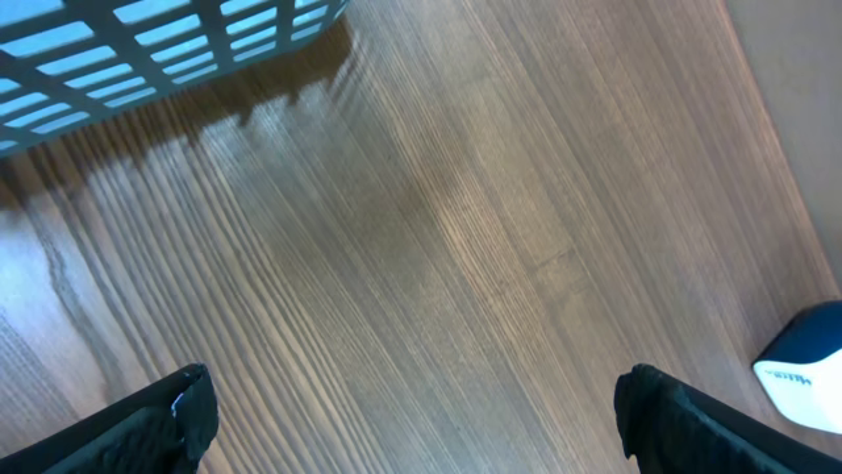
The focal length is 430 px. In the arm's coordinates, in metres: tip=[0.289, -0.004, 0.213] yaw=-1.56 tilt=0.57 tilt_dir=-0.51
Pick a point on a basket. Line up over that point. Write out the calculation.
Basket: at (95, 58)
Where the gripper would land: (324, 293)
Gap right in the image ≈ -0.106 m
Gap up in the image ≈ 0.110 m
Image right, in the arm's axes = (cos(yaw), sin(yaw)) = (cos(-1.56), sin(-1.56)) = (0.011, -1.000)
Image up, in the arm's axes = (-sin(yaw), cos(yaw)) = (1.000, 0.011)
Move = gap right × image right + gap up × image up = -0.106 × (0.011, -1.000) + 0.110 × (1.000, 0.011) = (0.109, 0.107) m
New position = tip + move = (0.289, -0.004) + (0.109, 0.107) = (0.398, 0.103) m
Distance to move = √(0.109² + 0.107²) = 0.153 m
Lined up before the move (within 0.02 m)? 0.153 ≥ 0.02, so no
